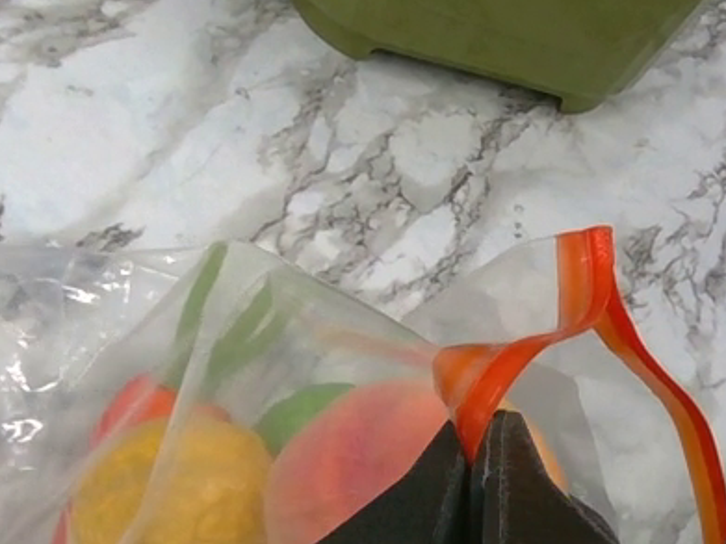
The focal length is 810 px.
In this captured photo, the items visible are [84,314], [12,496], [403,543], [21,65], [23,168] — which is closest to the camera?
[403,543]

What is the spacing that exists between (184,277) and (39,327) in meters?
0.064

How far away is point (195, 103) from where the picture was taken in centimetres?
45.0

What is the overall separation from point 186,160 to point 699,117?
14.17 inches

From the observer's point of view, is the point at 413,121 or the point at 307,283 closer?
the point at 307,283

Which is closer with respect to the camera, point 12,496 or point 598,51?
point 12,496

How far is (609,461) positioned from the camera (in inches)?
16.01

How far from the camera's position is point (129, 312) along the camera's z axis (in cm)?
38.5

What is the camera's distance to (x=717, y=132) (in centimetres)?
56.2

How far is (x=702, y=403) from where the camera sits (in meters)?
0.440

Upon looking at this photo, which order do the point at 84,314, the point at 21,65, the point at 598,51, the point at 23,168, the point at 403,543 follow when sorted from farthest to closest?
the point at 598,51 > the point at 21,65 > the point at 23,168 > the point at 84,314 > the point at 403,543

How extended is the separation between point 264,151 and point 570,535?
1.252 ft

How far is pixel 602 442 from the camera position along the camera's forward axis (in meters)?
0.410

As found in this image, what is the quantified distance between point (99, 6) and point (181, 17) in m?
0.040

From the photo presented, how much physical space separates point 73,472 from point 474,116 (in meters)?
0.299

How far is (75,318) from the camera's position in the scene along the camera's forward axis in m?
0.378

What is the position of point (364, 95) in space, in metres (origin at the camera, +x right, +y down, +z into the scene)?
(0.003, -0.102, 0.484)

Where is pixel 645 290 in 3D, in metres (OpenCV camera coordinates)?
(0.171, 0.011, 0.470)

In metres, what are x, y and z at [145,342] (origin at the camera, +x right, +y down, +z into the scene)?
(-0.093, 0.032, 0.377)

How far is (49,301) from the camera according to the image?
379 mm

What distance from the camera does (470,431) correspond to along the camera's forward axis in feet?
0.424

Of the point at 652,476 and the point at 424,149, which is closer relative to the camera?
the point at 652,476

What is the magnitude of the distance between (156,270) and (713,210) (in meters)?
0.355
